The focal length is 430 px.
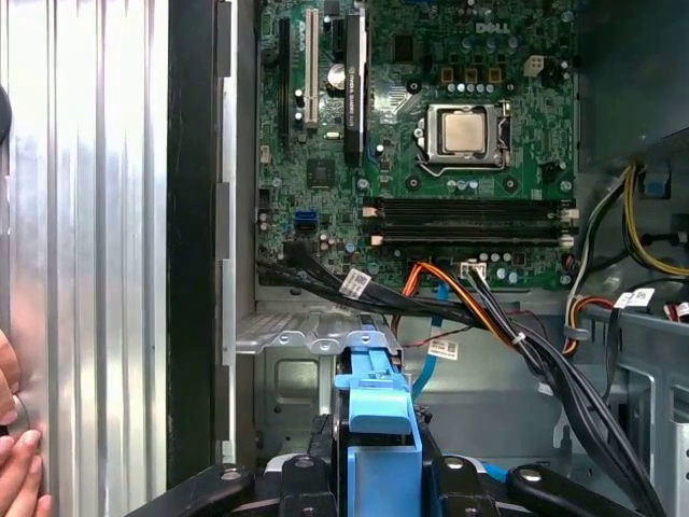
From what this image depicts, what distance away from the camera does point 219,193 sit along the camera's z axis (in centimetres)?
17.6

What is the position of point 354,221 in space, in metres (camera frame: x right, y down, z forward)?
(0.009, -0.033, 0.326)

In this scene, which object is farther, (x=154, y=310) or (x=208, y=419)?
(x=154, y=310)

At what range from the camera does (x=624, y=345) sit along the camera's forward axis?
0.27 meters

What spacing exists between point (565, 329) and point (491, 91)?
0.19 m

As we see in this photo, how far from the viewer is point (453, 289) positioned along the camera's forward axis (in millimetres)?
283

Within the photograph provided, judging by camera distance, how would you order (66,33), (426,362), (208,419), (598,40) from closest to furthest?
(208,419) < (426,362) < (598,40) < (66,33)

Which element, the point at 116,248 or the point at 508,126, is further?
the point at 116,248

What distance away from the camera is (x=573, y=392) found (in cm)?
24.4

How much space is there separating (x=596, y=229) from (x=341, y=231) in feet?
0.64

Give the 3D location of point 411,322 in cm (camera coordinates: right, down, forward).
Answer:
(4.7, 4.0, 29.4)

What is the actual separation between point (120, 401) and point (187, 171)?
0.856 feet

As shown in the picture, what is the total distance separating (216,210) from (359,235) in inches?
6.43

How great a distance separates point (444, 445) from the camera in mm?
346

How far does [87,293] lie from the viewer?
13.68 inches

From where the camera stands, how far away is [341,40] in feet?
1.04

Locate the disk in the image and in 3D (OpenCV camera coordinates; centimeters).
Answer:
(377, 404), at (1.0, 4.0, 12.3)

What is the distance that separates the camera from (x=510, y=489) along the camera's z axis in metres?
0.11
